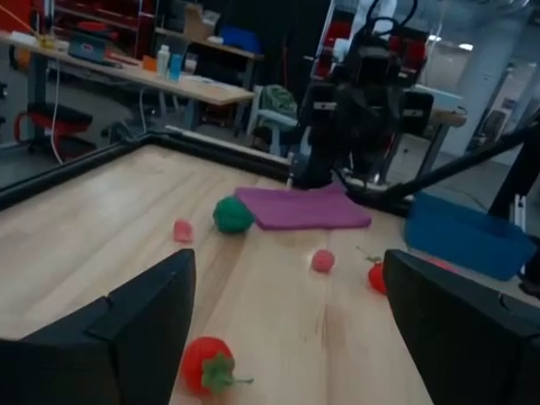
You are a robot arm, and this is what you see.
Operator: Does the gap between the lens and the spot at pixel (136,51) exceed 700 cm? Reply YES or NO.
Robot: NO
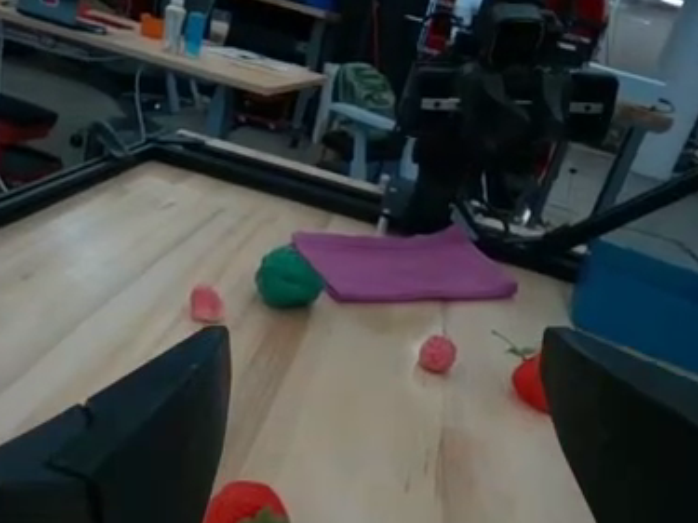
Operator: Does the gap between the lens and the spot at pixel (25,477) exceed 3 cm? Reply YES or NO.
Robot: YES
